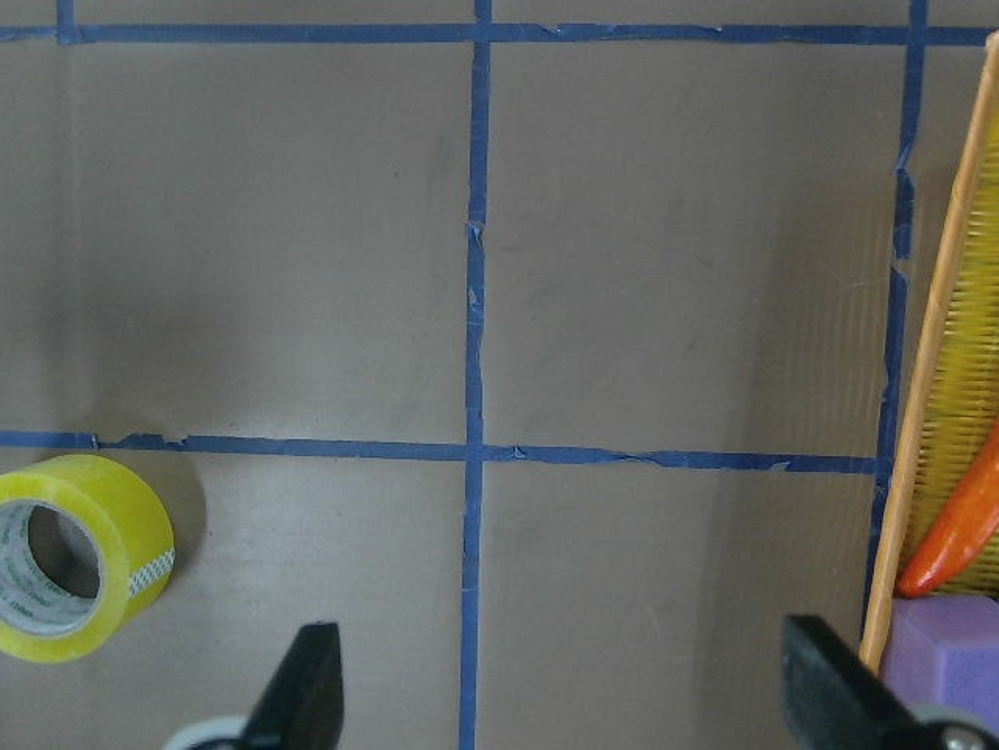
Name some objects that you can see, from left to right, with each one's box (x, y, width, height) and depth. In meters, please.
1. yellow tape roll: [0, 455, 175, 207]; 0.406 m
2. yellow woven basket: [860, 33, 139, 639]; 0.399 m
3. purple block: [880, 595, 119, 138]; 0.356 m
4. red chili pepper: [896, 420, 103, 177]; 0.387 m

